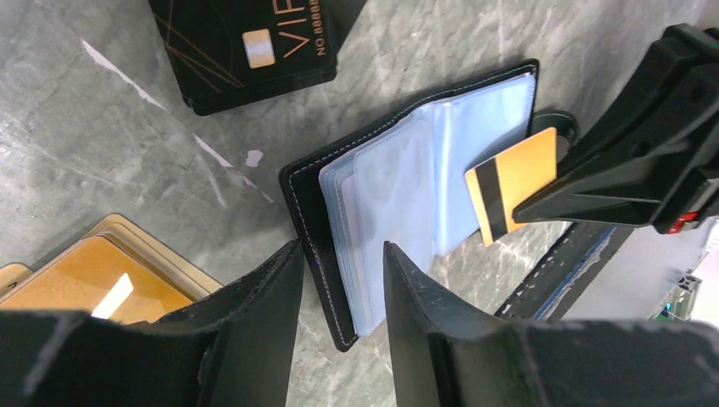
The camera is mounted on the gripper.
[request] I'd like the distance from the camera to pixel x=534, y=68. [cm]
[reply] 20.2
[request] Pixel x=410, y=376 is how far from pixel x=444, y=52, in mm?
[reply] 149
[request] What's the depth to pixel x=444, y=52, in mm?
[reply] 172
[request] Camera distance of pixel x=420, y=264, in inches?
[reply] 8.4
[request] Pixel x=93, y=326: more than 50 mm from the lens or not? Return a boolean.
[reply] False
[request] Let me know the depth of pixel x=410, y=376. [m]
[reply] 0.072
